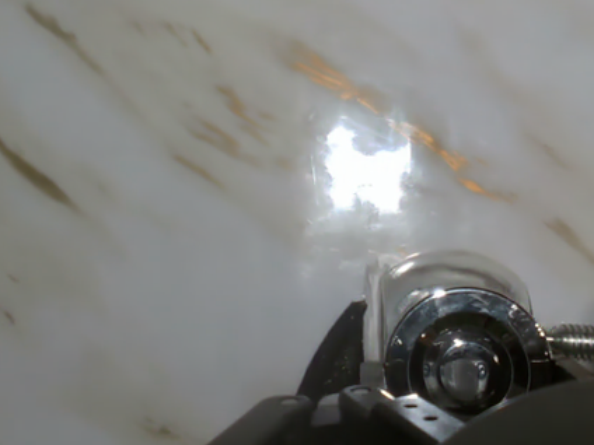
Point 498,273 is how far from the camera in meters?
0.291 m.
Point 544,223 is how far from the camera in meters?
0.291 m.
Point 391,259 is how far from the camera in meters?
0.299 m.
Point 93,51 is how far from the camera in meters?
0.325 m.
